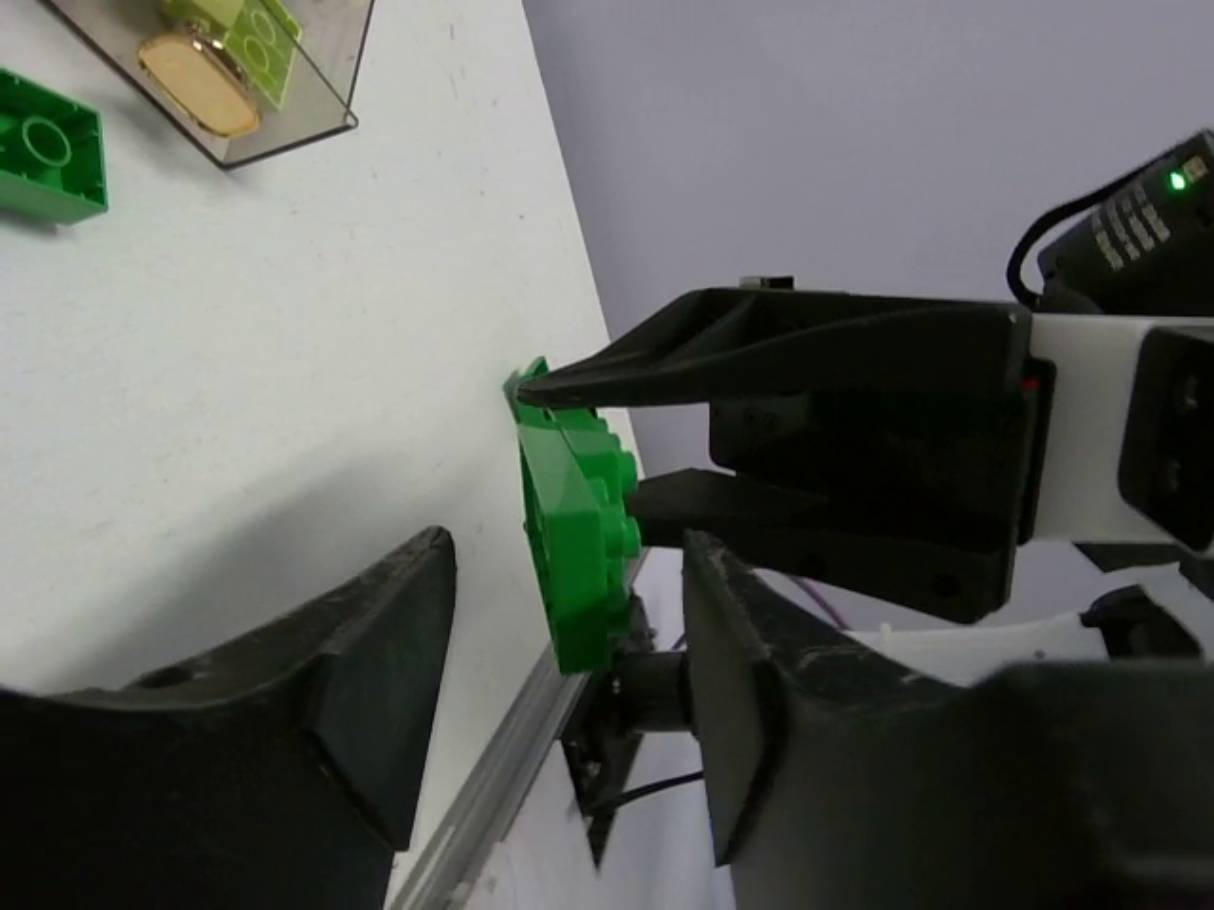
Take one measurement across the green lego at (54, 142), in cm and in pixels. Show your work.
Actual size ≈ 3.6 cm
Edge pixels: (54, 93), (54, 220)
Size in pixels = 220 - 93 = 127 px
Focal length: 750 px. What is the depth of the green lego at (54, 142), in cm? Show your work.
Distance = focal length × actual size / size in pixels = 750 × 3.6 / 127 = 21.3 cm
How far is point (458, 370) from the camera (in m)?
0.453
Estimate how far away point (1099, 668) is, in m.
0.034
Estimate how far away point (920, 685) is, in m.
0.072
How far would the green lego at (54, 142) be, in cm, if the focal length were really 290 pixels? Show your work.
Distance = focal length × actual size / size in pixels = 290 × 3.6 / 127 = 8.2 cm
